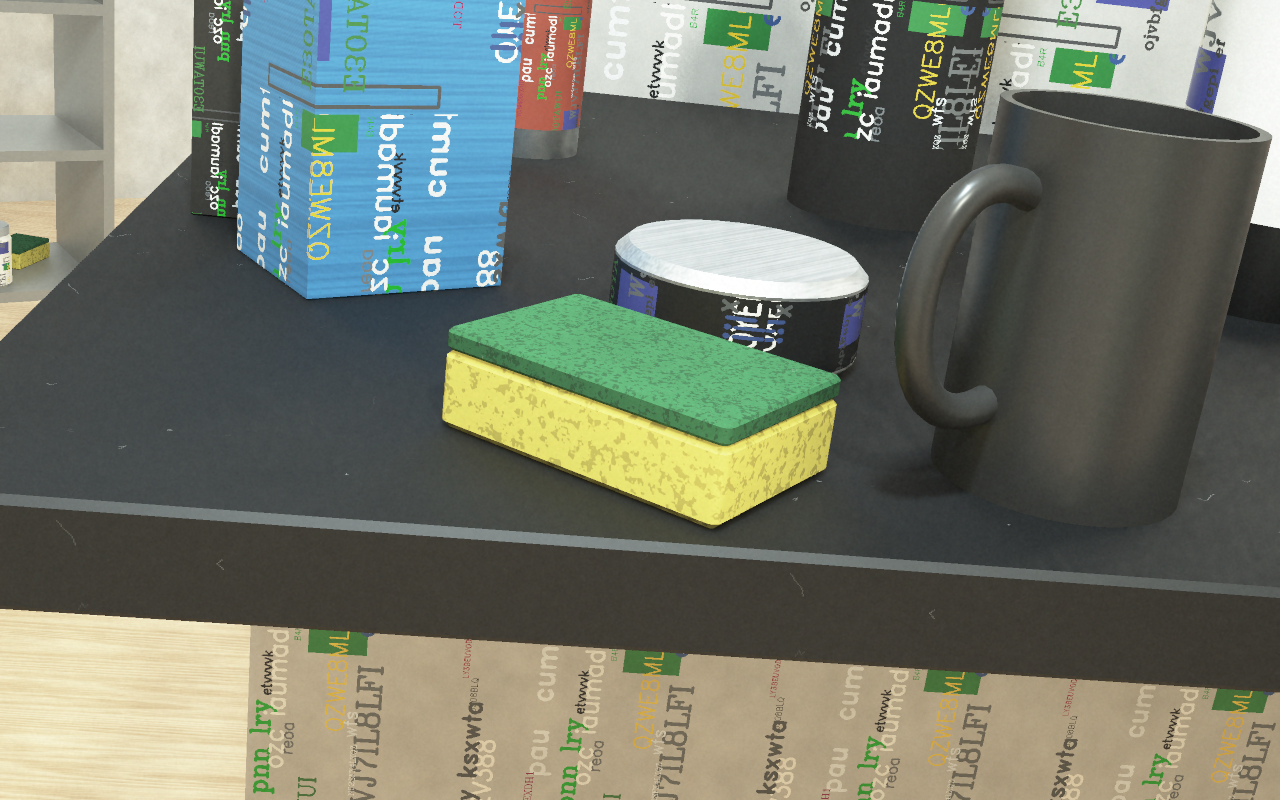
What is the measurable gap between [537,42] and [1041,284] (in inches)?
16.82

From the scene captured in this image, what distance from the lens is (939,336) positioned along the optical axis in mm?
563

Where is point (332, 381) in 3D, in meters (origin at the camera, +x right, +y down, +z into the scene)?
(-0.090, -0.005, 0.444)

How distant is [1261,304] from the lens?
2.093ft

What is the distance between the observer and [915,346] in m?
0.385

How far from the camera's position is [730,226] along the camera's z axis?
536 millimetres

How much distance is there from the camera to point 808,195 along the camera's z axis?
738 mm

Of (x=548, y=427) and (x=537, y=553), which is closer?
(x=537, y=553)

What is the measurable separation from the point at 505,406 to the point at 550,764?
845 millimetres

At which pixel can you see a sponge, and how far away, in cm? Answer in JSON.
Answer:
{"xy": [641, 405], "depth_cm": 37.9}

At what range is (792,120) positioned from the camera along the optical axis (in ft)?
3.288

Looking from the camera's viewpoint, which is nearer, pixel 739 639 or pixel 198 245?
pixel 739 639

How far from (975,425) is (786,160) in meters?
0.477

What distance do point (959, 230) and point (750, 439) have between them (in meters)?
0.073

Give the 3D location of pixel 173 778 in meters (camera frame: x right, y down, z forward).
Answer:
(-0.487, 0.395, 1.588)

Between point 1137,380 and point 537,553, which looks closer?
point 537,553

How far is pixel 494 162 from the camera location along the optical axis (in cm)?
53.6

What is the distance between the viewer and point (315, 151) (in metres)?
0.496

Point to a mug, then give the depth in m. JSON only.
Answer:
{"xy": [1081, 303], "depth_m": 0.389}
